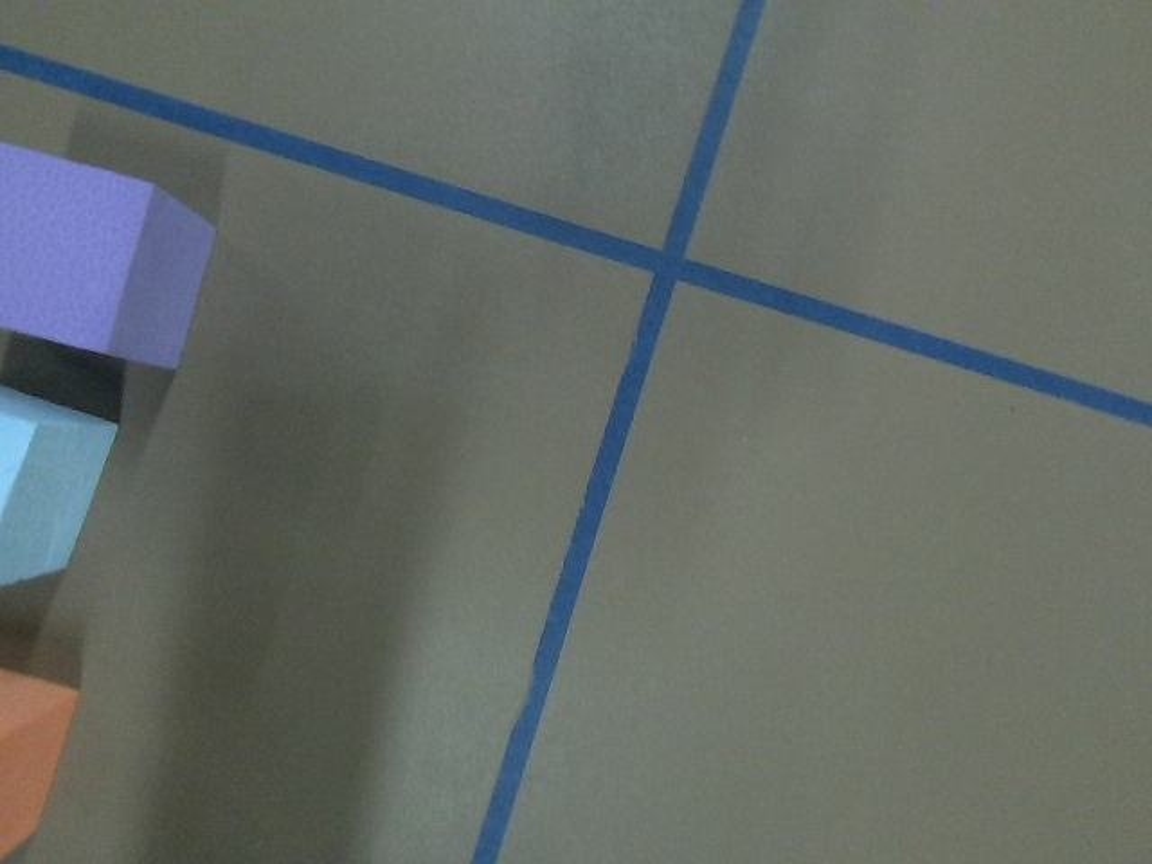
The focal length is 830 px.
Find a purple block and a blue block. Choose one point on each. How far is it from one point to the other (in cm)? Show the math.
Purple block: at (101, 252), depth ≈ 27.7 cm
Blue block: at (54, 449), depth ≈ 28.6 cm
Gap across the image ≈ 6.9 cm
Depth gap = 28.6 - 27.7 = 0.9 cm
Total distance = √(gap across the image² + depth gap²) = √(6.9² + 0.9²) = 7.0 cm
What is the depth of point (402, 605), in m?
0.343
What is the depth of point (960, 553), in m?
0.361
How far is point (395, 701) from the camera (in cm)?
34.3
